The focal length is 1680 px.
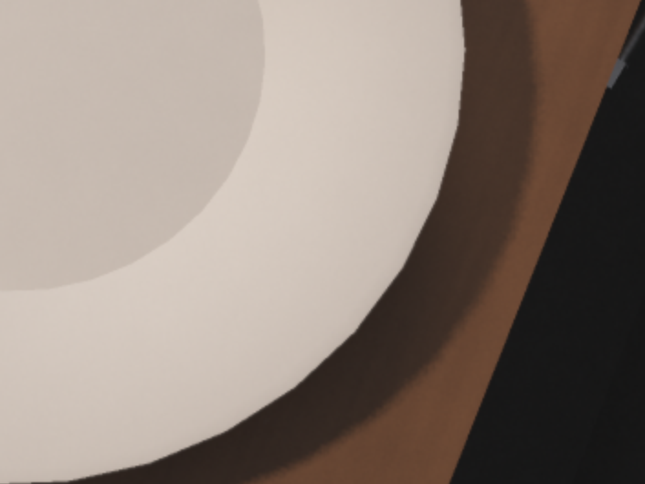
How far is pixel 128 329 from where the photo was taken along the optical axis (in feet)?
1.070

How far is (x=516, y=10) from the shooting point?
1.176 feet

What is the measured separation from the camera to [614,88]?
20.71 inches

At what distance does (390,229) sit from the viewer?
33.0cm

